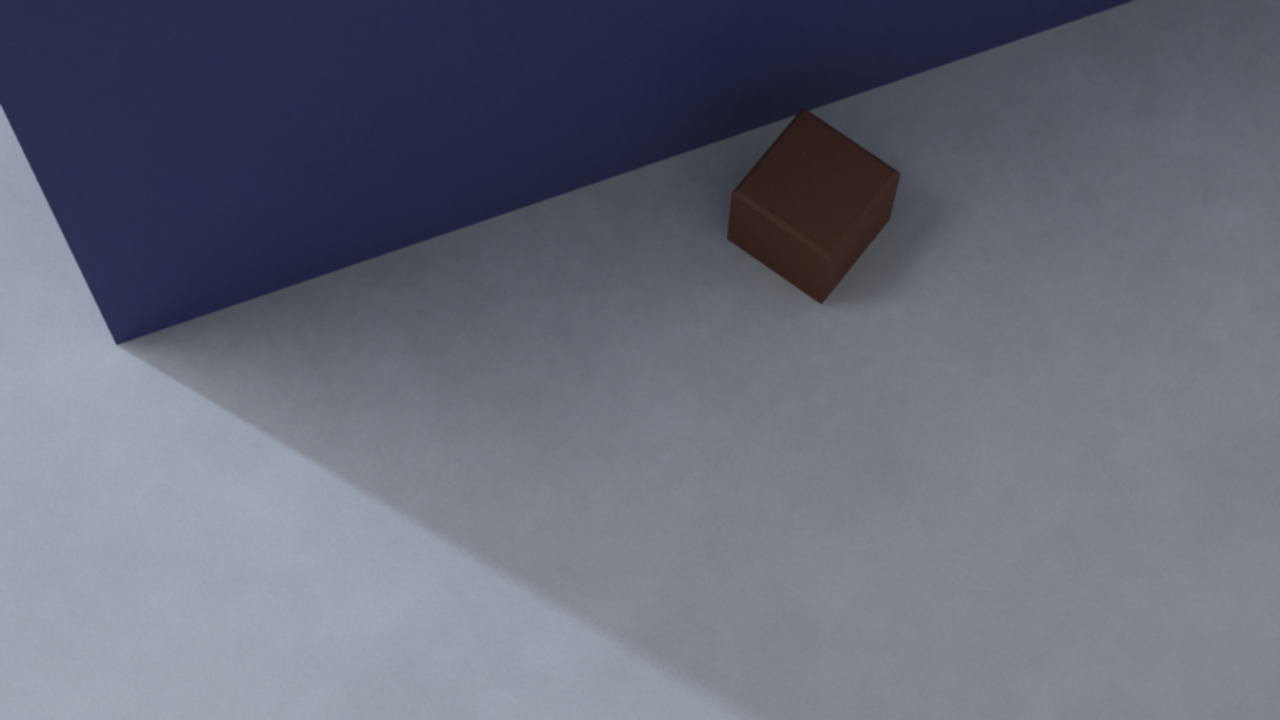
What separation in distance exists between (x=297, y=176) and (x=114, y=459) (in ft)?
0.327

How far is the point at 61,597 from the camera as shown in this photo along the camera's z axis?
0.686m

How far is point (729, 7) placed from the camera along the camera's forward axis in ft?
2.181

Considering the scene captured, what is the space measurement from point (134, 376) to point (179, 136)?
4.31 inches

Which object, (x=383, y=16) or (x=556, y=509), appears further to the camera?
(x=556, y=509)

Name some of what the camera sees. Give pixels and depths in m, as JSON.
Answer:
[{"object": "cube", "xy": [812, 205], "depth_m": 0.694}]

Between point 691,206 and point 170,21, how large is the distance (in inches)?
7.83

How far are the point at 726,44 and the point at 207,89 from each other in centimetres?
14.8

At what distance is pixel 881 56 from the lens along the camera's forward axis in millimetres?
726

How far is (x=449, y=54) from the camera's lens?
63.3 cm

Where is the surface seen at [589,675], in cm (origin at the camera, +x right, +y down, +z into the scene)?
(-1.3, 8.3, 67.9)

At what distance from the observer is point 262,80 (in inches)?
24.05

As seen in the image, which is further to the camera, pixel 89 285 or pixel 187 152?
pixel 89 285

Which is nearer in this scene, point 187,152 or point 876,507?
point 187,152

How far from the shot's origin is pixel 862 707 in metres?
0.677

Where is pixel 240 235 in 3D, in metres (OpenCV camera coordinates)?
(-0.105, -0.033, 0.680)

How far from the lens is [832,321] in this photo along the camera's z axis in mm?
717

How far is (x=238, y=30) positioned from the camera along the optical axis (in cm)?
58.7
